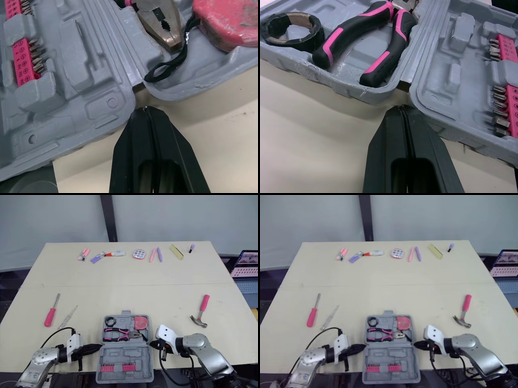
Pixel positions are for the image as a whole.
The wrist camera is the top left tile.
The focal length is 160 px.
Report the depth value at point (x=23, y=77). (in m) approximately 0.126 metres
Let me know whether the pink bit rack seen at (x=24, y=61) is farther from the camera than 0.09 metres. yes
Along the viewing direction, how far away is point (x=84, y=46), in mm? approximately 122 millimetres
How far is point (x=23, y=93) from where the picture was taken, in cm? approximately 11.9 centimetres
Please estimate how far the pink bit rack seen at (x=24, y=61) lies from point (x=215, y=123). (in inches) approximately 6.0 inches
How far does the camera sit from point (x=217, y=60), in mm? approximately 103 millimetres
